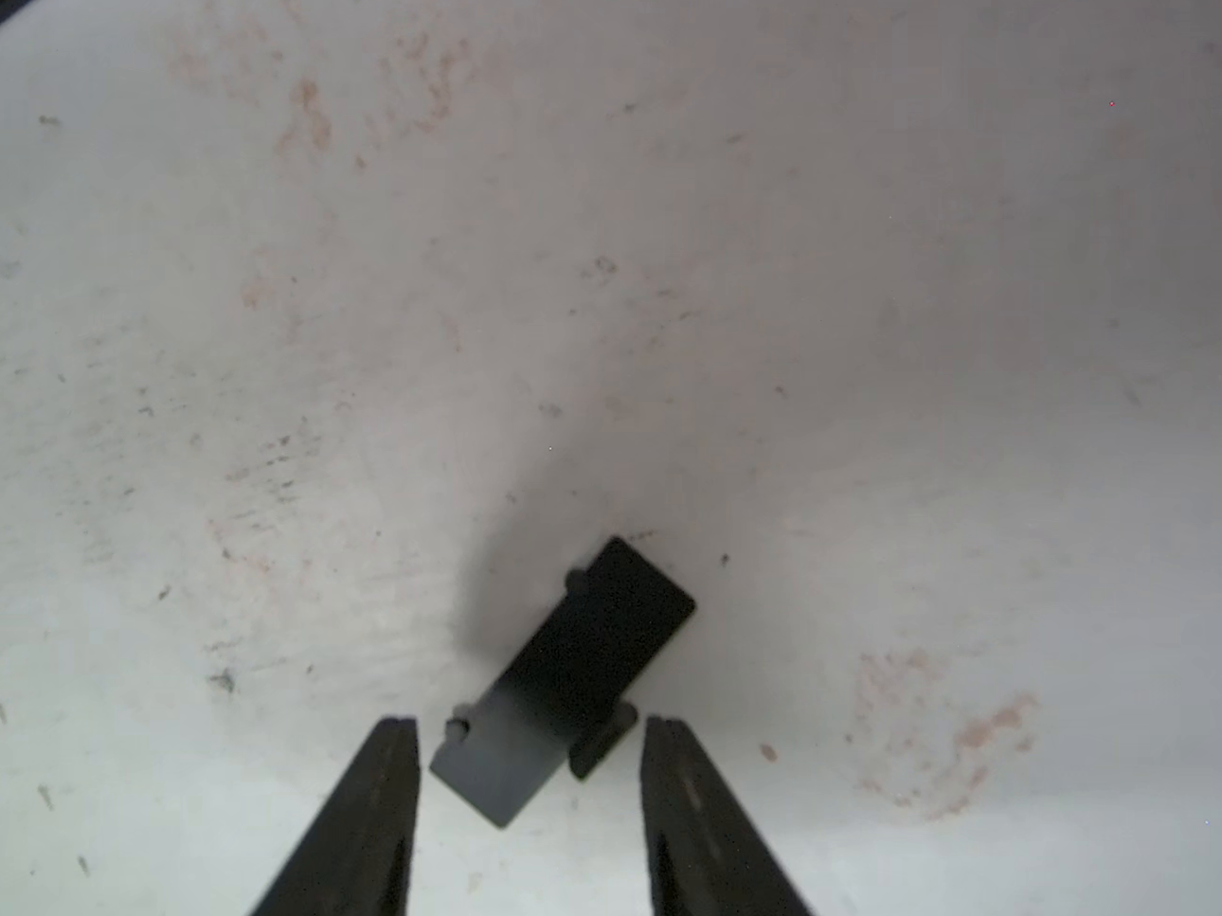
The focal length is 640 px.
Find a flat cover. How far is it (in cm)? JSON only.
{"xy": [588, 642], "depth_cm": 10.8}
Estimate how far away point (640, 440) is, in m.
0.103
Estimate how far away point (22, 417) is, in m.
0.118
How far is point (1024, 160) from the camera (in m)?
0.088
